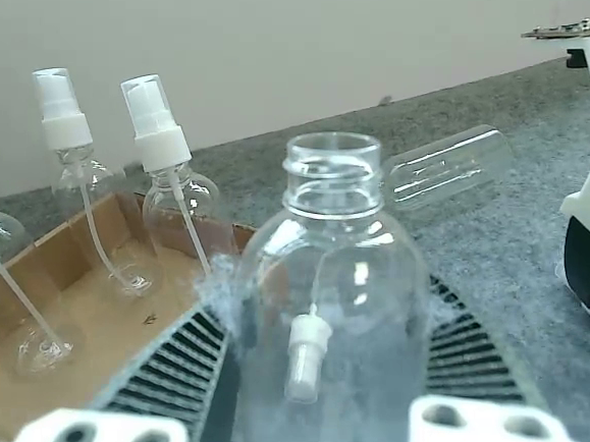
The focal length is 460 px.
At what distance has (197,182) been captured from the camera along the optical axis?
8.92 inches

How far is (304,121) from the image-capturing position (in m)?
0.47

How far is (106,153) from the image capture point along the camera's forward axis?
0.43 metres

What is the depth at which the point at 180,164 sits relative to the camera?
0.22 metres

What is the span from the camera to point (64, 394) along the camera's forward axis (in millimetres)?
254

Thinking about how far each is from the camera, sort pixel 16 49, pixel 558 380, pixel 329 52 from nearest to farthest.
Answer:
pixel 558 380
pixel 16 49
pixel 329 52

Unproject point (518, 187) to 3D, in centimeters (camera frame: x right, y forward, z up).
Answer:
(16.2, 33.7, 2.4)

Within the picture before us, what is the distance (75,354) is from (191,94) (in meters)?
0.25

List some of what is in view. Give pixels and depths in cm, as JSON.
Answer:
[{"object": "pale wall", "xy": [268, 40], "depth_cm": 41.7}]

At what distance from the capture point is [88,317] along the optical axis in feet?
0.98

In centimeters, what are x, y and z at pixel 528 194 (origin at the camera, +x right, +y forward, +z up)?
(16.6, 33.0, 1.9)

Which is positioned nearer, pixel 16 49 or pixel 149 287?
pixel 149 287

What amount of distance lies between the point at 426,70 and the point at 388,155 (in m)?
0.13

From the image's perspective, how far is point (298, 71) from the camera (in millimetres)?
440

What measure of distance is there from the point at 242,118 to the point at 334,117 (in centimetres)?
10.0

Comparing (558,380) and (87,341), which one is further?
(87,341)

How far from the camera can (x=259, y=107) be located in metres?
0.45

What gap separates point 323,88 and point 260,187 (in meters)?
0.13
